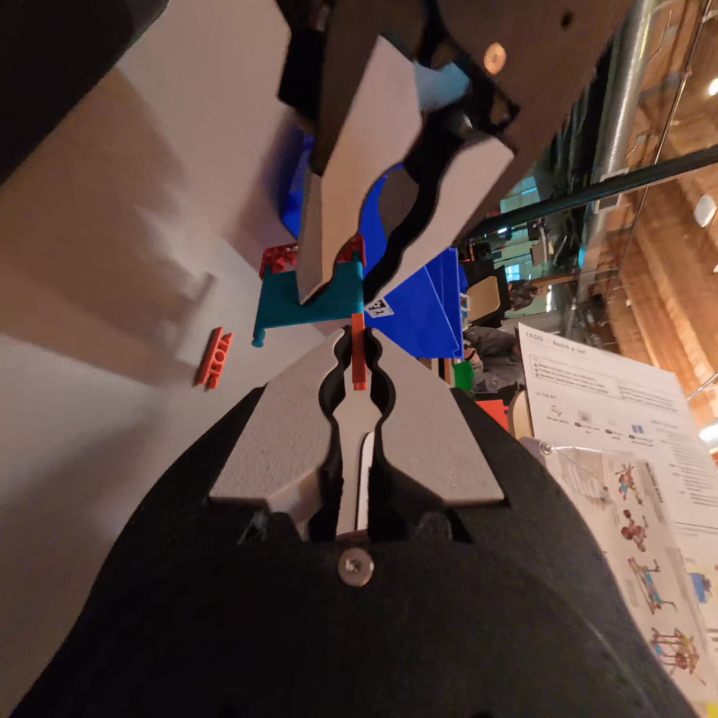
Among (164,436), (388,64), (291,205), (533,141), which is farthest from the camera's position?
(291,205)

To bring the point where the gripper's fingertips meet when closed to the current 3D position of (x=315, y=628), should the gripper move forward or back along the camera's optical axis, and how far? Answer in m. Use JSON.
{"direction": "back", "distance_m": 0.110}

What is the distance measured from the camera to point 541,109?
0.111 m

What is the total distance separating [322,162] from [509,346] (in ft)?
8.179

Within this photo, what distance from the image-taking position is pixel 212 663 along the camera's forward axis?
0.130 feet

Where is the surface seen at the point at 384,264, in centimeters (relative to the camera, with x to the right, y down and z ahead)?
(1.3, -4.8, 15.4)

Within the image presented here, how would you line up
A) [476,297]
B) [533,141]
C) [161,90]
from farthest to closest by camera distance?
[476,297] > [161,90] > [533,141]

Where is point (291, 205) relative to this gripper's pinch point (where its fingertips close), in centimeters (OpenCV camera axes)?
(-5.7, -11.3, 9.9)

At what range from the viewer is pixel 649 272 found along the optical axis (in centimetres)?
499.0

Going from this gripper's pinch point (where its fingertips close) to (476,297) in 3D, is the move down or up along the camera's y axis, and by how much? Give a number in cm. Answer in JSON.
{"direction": "up", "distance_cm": 43.1}

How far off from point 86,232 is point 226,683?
0.173 m

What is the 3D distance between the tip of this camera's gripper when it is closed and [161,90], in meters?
0.185

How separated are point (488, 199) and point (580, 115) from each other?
22.423 ft

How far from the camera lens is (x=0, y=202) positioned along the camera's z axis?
0.112m

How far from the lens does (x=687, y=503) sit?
13.15 inches

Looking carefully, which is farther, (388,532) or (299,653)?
(388,532)

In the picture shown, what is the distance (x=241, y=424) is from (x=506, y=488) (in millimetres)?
66

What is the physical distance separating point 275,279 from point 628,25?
5343 millimetres

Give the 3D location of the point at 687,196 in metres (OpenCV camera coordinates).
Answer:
(3.950, -1.956, 3.626)

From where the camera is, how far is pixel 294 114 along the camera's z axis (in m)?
0.302

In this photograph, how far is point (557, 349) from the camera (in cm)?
37.8

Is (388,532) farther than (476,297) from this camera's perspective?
No

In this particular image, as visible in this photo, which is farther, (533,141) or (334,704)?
(533,141)

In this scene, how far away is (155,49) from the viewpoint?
0.580ft

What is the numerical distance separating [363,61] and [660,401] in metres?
0.523

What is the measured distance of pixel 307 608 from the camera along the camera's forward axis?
4.5 centimetres

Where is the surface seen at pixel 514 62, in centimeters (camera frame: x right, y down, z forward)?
(4.9, -9.4, 9.5)
